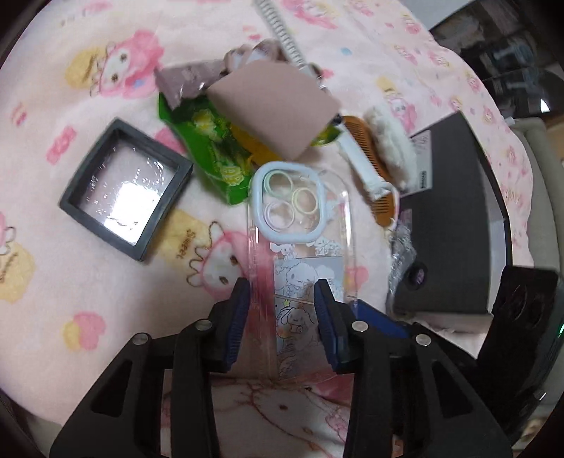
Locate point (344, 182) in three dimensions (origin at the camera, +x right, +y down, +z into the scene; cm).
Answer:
(5.0, -3.7, 16.3)

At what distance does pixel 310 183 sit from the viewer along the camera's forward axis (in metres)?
0.126

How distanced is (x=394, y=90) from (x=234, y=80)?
25.8 cm

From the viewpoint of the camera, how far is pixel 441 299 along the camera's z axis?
0.423ft

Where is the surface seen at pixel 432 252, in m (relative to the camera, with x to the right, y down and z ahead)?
(0.132, 0.021, 0.155)

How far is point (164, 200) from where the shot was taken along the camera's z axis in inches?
4.26

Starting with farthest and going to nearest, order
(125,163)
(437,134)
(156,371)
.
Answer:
(437,134) > (125,163) > (156,371)

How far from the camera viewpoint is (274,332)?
116 mm

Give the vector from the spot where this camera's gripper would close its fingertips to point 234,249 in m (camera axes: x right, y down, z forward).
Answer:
(-0.028, -0.022, 0.000)

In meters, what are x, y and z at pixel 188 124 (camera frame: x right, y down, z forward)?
(-0.063, -0.071, 0.125)

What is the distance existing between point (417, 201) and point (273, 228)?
6.54 inches

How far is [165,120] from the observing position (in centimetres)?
11.9

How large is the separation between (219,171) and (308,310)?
0.101 m

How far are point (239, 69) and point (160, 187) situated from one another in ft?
0.279

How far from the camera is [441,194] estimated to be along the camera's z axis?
16.5cm

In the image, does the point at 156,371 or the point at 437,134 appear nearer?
the point at 156,371

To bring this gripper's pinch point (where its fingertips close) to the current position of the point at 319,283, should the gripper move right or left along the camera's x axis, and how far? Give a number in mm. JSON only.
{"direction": "right", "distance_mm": 21}

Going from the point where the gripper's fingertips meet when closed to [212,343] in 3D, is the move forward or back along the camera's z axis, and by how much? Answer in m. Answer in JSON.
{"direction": "back", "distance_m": 0.059}

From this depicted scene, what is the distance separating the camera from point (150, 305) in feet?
0.347

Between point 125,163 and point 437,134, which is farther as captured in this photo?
point 437,134

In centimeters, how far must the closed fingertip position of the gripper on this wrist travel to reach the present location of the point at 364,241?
7.7

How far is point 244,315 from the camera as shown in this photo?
98 millimetres

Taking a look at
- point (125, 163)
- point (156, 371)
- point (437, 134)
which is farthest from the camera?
point (437, 134)

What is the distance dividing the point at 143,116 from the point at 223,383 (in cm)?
19.2

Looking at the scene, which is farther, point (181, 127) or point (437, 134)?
point (437, 134)

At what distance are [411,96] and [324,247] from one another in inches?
12.10

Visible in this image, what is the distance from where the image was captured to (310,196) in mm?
126
